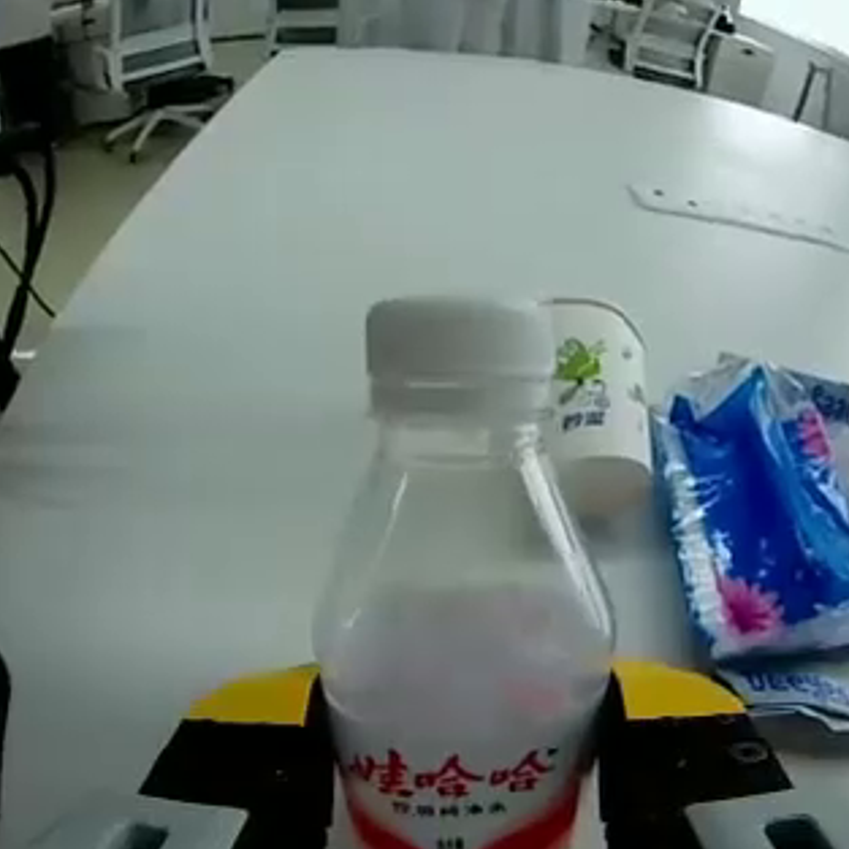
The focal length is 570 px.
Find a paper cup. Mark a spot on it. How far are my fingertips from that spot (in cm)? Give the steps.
Where the fingertips would meet: at (456, 639), depth: about 12.4 cm
Paper cup: at (598, 443), depth: about 21.3 cm
Forward = object depth - fingertip depth = 21.3 - 12.4 = 8.9 cm
Right of the fingertips: about 5.2 cm
Down from the fingertips: about -4.1 cm
Straight-line distance = sqrt(forward^2 + right^2 + down^2) = sqrt(8.9^2 + 5.2^2 + (-4.1)^2) = 11.1 cm
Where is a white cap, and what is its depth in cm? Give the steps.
Pixel: (440, 353)
Opposite edges: (367, 355), (551, 355)
Apparent size = 551 - 367 = 184 px
Actual size: about 2.9 cm
Depth = focal length * actual size / apparent size = 570 * 2.9 / 184 = 9.0 cm
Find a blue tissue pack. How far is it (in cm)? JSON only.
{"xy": [760, 511], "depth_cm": 22.3}
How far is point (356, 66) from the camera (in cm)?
76.3
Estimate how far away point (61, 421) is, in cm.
25.0
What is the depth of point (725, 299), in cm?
39.3
